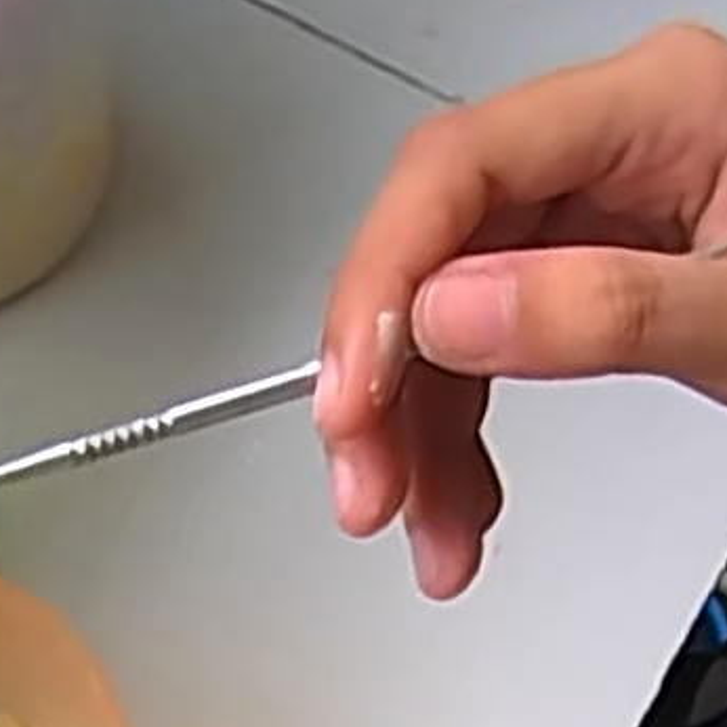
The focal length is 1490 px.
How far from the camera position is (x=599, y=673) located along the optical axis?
0.459 m

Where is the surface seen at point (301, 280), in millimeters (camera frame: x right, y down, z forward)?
(-23, -30, 539)

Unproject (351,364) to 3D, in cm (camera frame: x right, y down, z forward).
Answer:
(-0.2, 0.0, 21.3)

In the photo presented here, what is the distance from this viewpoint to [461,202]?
0.219 metres

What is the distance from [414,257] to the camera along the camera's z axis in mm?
216

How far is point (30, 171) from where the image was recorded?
46.7 cm

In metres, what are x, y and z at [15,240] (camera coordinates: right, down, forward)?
(-0.115, -0.041, 0.485)

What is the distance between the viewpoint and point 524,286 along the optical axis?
0.711 ft

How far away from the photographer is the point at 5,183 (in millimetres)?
460

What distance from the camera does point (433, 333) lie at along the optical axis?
0.217 m

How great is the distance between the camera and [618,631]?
0.459 metres

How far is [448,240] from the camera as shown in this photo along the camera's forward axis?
219mm

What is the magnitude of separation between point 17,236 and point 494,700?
21.1 cm
